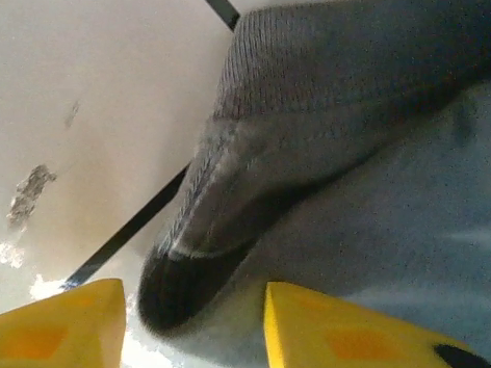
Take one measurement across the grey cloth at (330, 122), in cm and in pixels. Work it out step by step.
Physical size ~ 7.1 cm
Edges: (316, 4), (351, 296)
Apparent size = sqrt((351 - 316)**2 + (296 - 4)**2) = 294 px
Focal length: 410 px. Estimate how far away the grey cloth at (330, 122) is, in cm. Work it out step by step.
Depth = focal length * physical size / apparent size = 410 * 7.1 / 294 = 9.9 cm
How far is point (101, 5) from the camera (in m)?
0.09
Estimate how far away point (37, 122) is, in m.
0.10
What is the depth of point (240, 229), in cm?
10.2
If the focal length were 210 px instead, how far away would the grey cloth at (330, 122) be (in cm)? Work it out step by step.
Depth = focal length * physical size / apparent size = 210 * 7.1 / 294 = 5.1 cm
